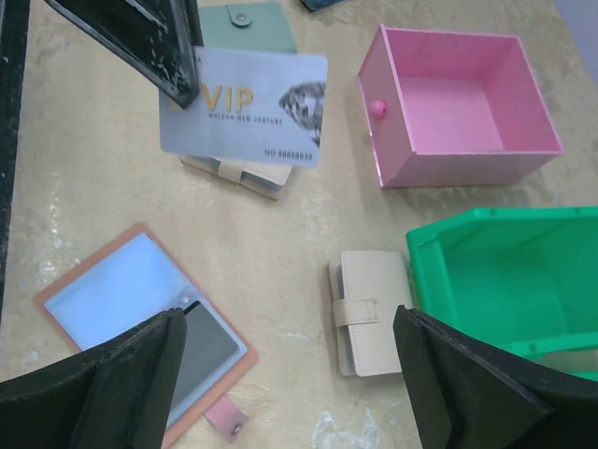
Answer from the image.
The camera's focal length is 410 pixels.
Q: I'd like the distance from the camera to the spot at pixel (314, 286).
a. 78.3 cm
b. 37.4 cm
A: b
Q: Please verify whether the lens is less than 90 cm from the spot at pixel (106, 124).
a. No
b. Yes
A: b
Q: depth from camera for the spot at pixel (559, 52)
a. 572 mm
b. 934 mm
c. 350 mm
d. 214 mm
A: a
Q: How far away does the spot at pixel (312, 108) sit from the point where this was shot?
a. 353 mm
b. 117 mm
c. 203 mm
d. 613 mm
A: c
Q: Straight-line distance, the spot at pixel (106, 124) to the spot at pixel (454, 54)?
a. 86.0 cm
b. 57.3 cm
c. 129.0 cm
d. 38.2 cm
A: d
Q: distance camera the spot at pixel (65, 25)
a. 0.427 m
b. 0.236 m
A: a
